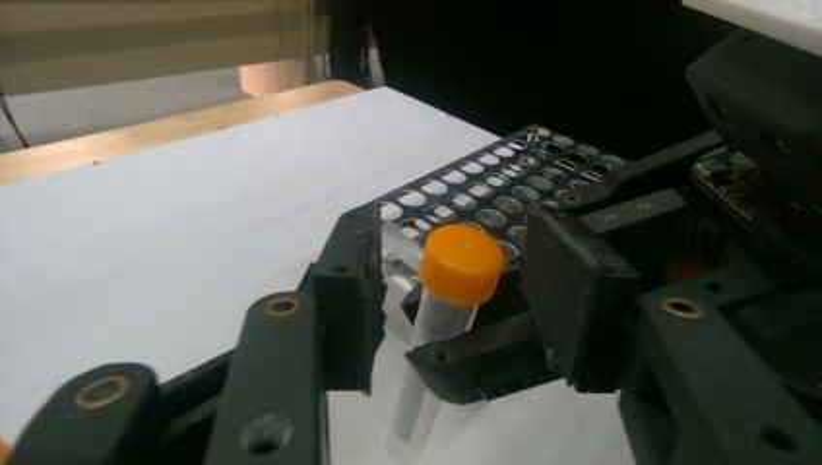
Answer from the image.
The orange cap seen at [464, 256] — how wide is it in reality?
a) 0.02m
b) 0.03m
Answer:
a)
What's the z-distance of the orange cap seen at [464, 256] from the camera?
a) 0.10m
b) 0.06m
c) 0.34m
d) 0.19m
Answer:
a)
